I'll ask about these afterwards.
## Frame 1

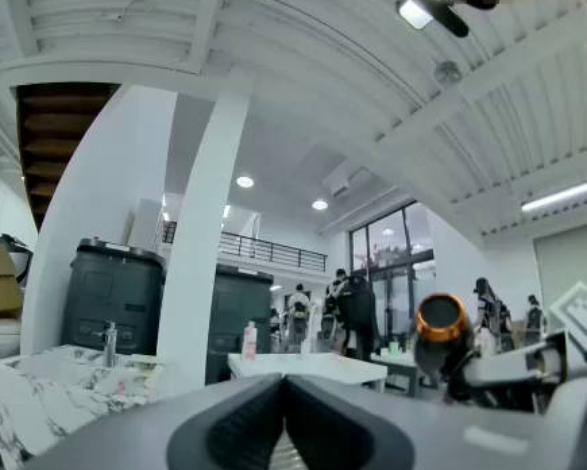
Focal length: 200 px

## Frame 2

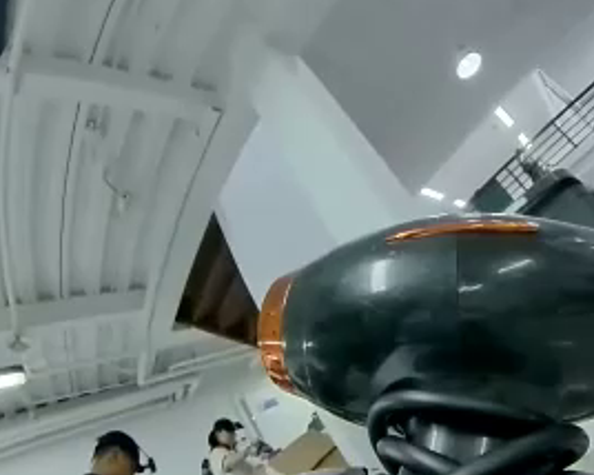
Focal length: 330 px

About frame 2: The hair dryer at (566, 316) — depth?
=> 0.07 m.
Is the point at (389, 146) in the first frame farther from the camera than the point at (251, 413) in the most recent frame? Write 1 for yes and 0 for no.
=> 0
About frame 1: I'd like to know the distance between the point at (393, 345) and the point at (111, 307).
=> 1.93 m.
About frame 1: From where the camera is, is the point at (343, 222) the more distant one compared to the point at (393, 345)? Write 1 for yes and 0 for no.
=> 1
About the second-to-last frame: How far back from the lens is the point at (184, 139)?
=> 4.42 m.
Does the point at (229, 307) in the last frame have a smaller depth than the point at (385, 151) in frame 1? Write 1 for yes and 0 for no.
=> 0
